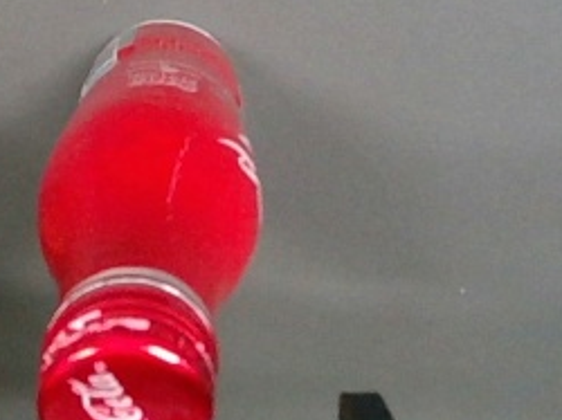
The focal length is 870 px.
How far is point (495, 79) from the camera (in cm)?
29.8
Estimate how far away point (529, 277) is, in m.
0.32
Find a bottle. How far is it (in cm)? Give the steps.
Position in the image: (151, 198)
Opposite edges: (43, 251), (252, 251)
Span in pixels = 252 - 43 = 209 px
Real span ≈ 4.5 cm
Depth = focal length · real span / span in pixels = 870 · 4.5 / 209 = 18.7 cm
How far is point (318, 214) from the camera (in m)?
0.31
